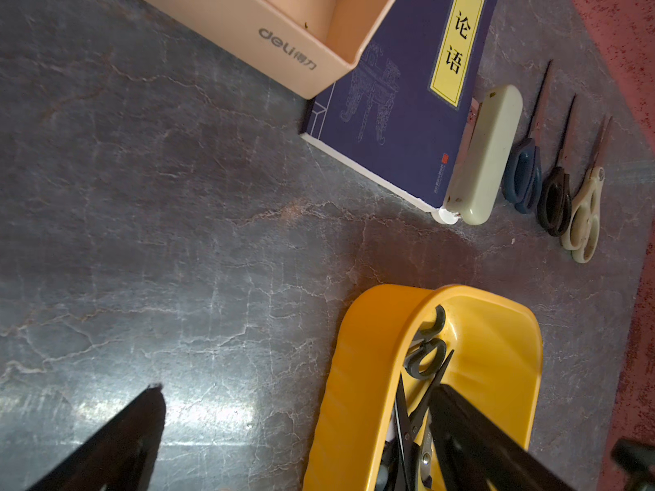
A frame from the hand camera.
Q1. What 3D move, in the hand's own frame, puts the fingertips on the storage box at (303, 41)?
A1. right by 3 millimeters / up by 108 millimeters / forward by 91 millimeters

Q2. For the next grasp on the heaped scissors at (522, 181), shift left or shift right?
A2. right

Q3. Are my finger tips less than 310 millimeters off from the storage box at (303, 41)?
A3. yes

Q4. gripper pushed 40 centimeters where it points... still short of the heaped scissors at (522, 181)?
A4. no

